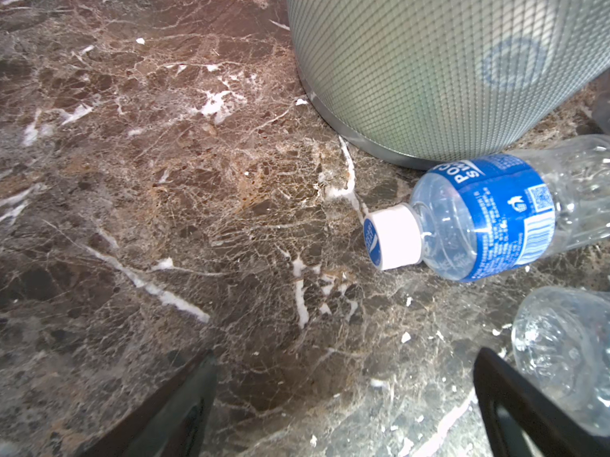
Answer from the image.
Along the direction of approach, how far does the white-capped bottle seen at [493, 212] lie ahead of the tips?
about 0.051 m
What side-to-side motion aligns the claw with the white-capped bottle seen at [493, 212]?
right by 0.072 m
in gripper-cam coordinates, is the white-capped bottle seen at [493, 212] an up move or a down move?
up
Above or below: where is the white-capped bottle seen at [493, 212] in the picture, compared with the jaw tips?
above
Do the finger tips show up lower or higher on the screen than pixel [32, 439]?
higher
